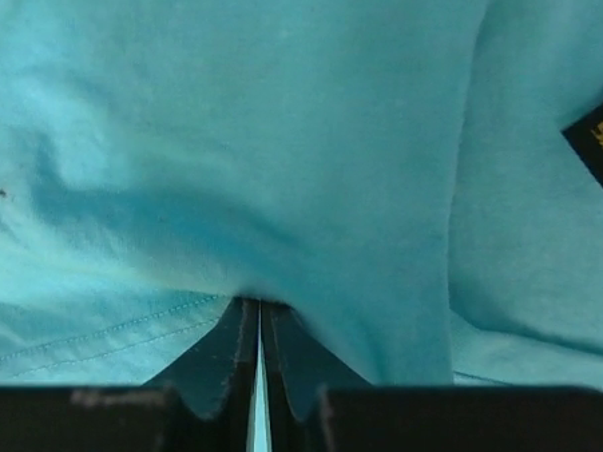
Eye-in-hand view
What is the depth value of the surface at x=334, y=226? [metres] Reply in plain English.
Relative to the camera, the surface at x=334, y=226 sits at a depth of 0.131 metres.

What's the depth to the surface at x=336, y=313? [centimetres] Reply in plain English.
The range from the camera to the surface at x=336, y=313 is 13.6 centimetres.

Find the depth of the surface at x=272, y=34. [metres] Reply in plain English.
From the lens, the surface at x=272, y=34 is about 0.116 metres away.

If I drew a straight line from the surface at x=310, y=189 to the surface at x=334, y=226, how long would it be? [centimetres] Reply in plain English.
The surface at x=310, y=189 and the surface at x=334, y=226 sit about 1.2 centimetres from each other.

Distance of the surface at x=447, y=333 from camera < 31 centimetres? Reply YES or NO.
YES.

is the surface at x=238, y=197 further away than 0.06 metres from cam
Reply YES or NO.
YES.

